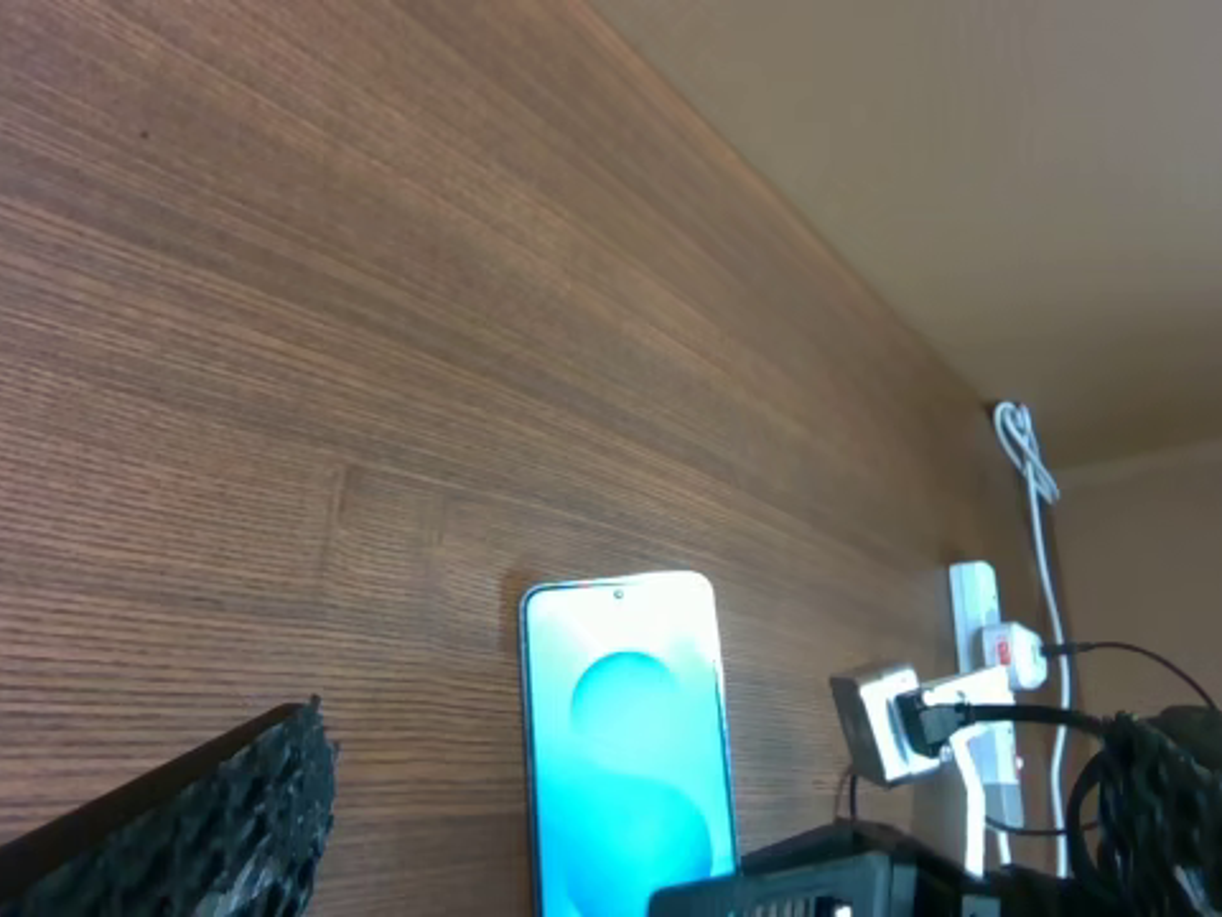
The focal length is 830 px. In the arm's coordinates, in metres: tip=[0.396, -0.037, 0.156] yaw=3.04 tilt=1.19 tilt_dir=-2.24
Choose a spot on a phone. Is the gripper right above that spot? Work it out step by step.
Phone: pixel (632, 801)
Where the gripper would land: (122, 791)
Offset right in the image ≈ 0.163 m
Offset up in the image ≈ 0.006 m
Image right, in the arm's axes = (cos(yaw), sin(yaw)) = (cos(3.04), sin(3.04)) = (-0.995, 0.101)
Image up, in the arm's axes = (-sin(yaw), cos(yaw)) = (-0.101, -0.995)
Move = offset right * image right + offset up * image up = 0.163 * (-0.995, 0.101) + 0.006 * (-0.101, -0.995) = (-0.163, 0.010) m
Target = tip + move = (0.396, -0.037) + (-0.163, 0.010) = (0.233, -0.027) m
Distance to move = sqrt((-0.163)^2 + 0.010^2) = 0.163 m
Lined up (within 0.02 m)? 0.163 >= 0.02, so no
